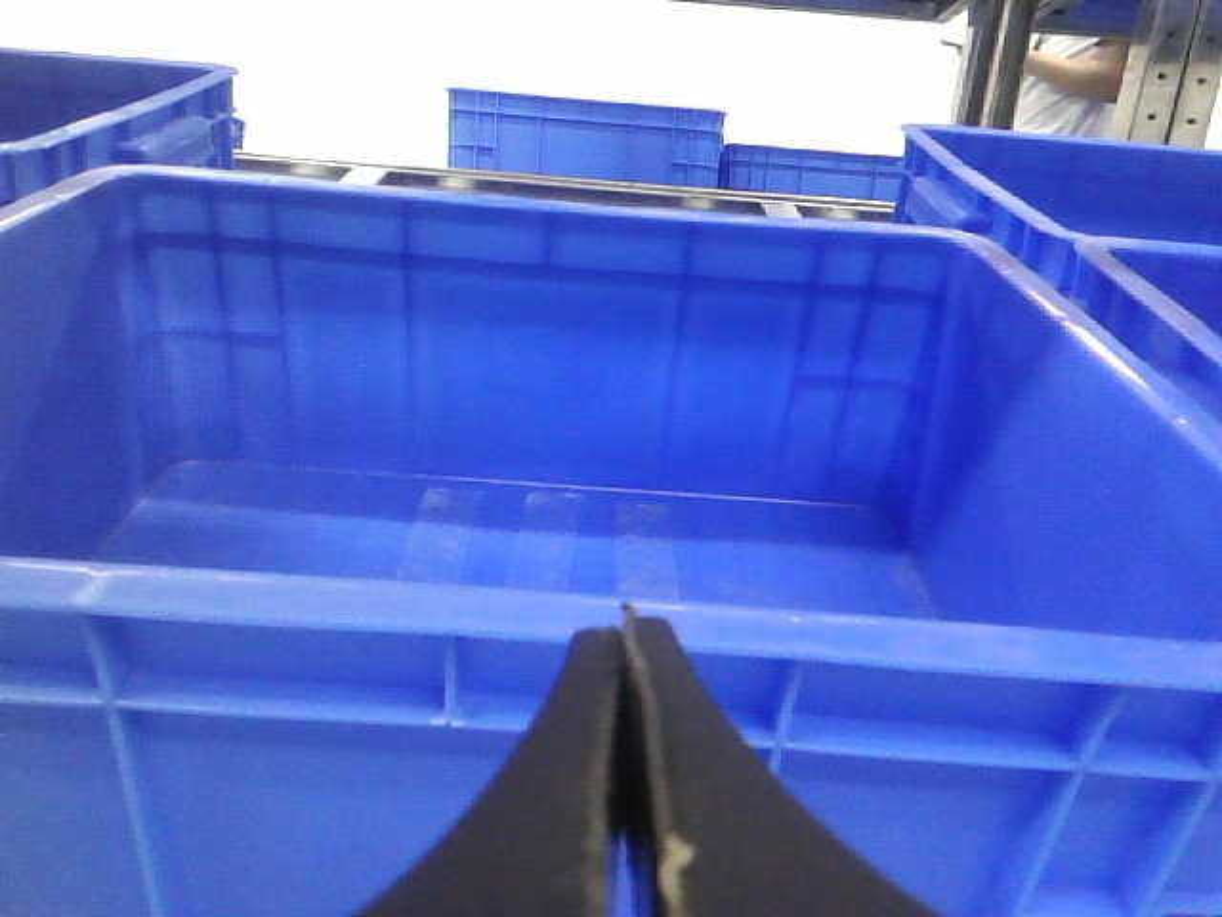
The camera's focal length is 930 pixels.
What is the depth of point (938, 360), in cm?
44.8
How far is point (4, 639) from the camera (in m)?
0.18
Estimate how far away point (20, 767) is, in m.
0.20
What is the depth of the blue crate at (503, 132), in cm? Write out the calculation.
True size ≈ 32.9 cm
Edge pixels: (450, 127), (720, 149)
Size in pixels = √((720 − 450)² + (149 − 127)²) = 271 px
Distance from the camera = focal length × true size ÷ size in pixels = 930 × 32.9 ÷ 271 = 112.9 cm
